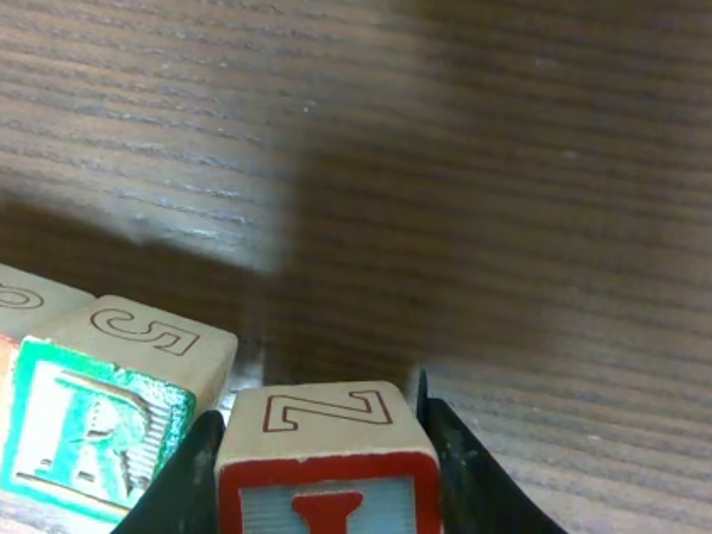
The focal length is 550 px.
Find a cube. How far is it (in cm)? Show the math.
Pixel: (326, 461)
Opposite edges: (216, 472), (438, 472)
Size in the image = 438 − 216 = 222 px
Actual size ≈ 2.9 cm
Depth = focal length × actual size / size in the image = 550 × 2.9 / 222 = 7.2 cm
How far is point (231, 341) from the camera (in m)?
0.111
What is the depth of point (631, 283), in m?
0.108
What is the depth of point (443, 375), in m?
0.113
